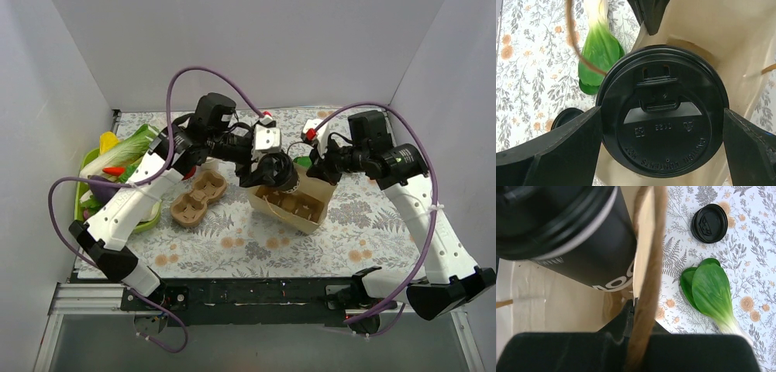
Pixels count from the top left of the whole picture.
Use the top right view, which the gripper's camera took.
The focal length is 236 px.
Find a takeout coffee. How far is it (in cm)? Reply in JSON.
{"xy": [662, 120], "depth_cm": 14.4}
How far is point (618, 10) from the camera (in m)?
0.585
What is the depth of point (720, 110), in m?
0.142
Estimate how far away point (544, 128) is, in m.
0.558
